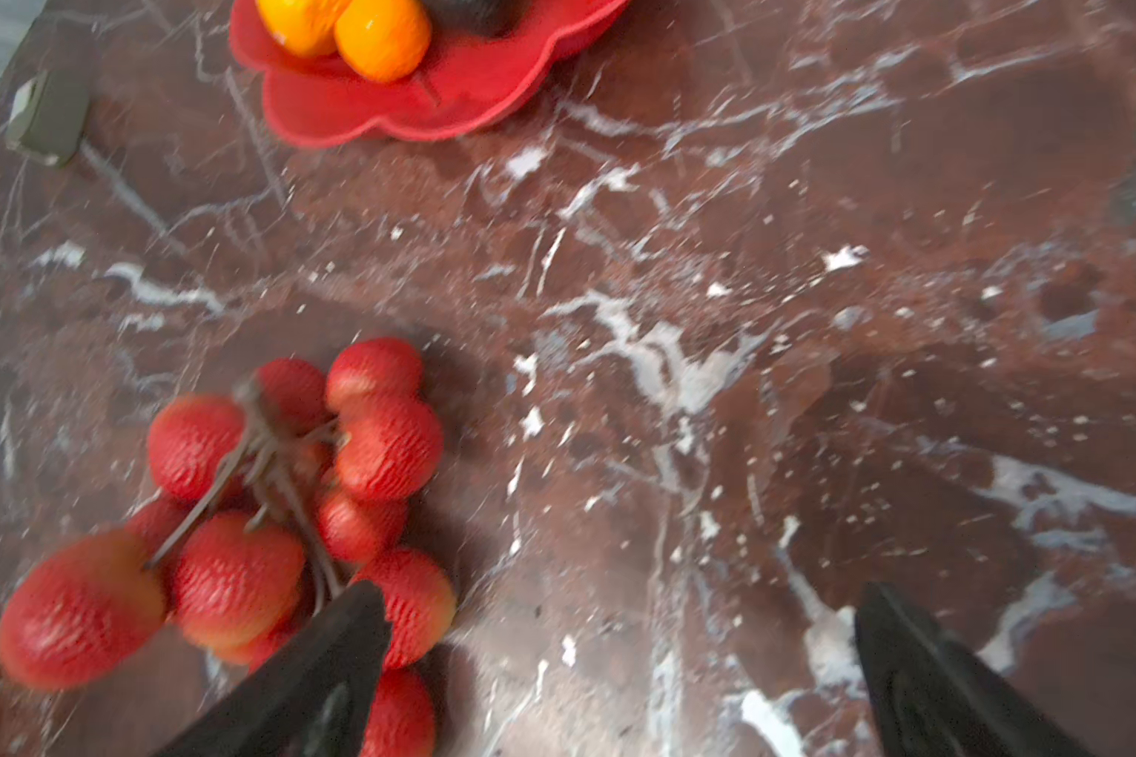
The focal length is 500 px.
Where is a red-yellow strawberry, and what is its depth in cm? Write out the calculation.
Location: (87, 609)
Endpoints: (45, 561), (114, 667)
Size in the image = sqrt((114 - 45)^2 + (667 - 561)^2) = 126 px
Real size: about 3.7 cm
Depth = focal length * real size / size in the image = 500 * 3.7 / 126 = 14.7 cm
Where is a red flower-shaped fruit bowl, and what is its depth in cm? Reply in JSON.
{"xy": [478, 78], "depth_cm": 28.3}
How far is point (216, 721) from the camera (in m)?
0.06
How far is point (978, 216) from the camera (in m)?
0.19
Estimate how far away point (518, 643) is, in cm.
19.4
